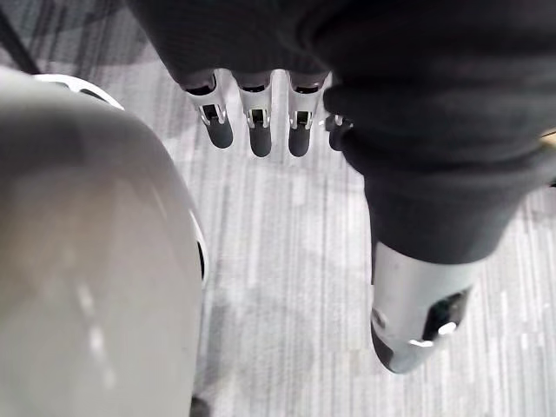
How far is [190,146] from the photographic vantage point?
54.4cm

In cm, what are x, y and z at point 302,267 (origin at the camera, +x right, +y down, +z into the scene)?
(4.0, 11.6, 59.2)

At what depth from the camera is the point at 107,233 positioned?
0.164 metres

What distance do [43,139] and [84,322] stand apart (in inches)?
4.17

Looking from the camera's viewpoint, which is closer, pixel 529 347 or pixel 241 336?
pixel 241 336

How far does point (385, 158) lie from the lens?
0.211 ft

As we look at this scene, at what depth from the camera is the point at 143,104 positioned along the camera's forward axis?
52.7 cm

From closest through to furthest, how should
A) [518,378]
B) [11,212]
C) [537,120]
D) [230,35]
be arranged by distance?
[537,120]
[230,35]
[11,212]
[518,378]

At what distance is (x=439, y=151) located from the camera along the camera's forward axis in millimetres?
57

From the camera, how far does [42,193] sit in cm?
13.9

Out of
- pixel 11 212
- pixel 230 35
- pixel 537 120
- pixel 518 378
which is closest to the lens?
pixel 537 120

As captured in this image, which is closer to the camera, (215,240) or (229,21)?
(229,21)

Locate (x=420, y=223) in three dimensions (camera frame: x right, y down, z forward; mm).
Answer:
(34, 2, 66)

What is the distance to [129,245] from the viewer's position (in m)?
0.177

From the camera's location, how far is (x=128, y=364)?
16.0cm

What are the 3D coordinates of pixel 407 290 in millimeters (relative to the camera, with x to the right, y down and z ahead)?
(38, 23, 80)

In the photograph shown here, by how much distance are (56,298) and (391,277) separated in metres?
0.160

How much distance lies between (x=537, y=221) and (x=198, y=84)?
1302mm

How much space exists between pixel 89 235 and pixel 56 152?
0.170 ft

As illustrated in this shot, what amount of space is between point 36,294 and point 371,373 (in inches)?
26.44

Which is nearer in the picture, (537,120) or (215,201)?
(537,120)

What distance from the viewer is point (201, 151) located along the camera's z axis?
21.63 inches

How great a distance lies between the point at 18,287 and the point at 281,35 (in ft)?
0.510
